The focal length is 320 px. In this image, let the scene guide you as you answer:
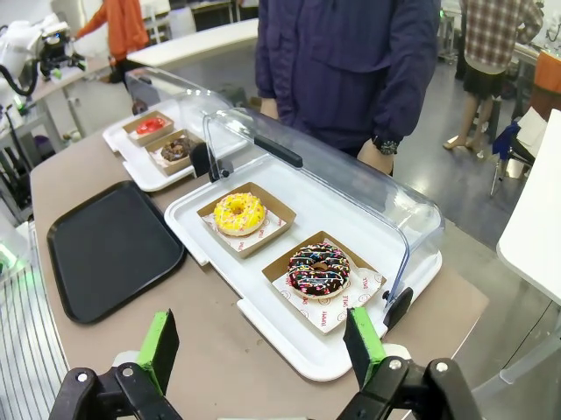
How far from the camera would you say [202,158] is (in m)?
0.701

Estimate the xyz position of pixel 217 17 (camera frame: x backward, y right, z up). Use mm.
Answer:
(-3876, -907, 2866)

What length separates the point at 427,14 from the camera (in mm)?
505

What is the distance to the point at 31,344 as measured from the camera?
0.545 meters

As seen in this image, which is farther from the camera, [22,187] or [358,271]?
[22,187]

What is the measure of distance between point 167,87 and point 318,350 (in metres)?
0.653

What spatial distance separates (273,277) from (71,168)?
743mm

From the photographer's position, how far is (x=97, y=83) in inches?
107.90

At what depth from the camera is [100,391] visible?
0.079 metres

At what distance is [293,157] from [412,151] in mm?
2214

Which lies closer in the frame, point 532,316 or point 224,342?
point 224,342

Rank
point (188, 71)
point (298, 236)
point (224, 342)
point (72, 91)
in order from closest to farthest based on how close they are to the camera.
point (224, 342)
point (298, 236)
point (72, 91)
point (188, 71)

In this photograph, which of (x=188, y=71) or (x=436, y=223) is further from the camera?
(x=188, y=71)

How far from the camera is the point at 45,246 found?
1.905 ft

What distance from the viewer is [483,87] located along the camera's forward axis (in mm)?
1828

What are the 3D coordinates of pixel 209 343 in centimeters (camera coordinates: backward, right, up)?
(-42.5, -10.4, -18.4)

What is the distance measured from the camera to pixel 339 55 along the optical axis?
2.053 ft

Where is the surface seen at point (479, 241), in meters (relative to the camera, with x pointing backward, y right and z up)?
(-1.605, 1.171, -0.144)

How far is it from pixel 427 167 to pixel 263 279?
6.725 feet

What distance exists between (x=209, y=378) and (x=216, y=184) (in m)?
0.395

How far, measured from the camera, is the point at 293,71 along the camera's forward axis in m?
0.730

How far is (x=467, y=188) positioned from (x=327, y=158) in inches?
78.38

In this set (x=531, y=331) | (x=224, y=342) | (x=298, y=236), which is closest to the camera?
(x=224, y=342)
